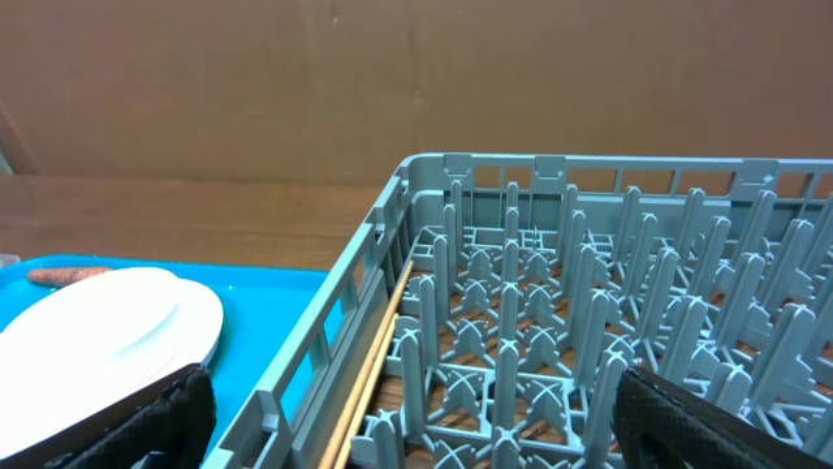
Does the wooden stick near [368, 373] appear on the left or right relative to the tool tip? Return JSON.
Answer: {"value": "left"}
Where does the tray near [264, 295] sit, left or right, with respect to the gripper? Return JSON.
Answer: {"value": "left"}
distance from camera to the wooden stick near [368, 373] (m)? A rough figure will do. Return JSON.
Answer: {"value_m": 0.30}
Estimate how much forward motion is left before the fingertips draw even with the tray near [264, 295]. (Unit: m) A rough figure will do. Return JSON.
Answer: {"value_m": 0.28}
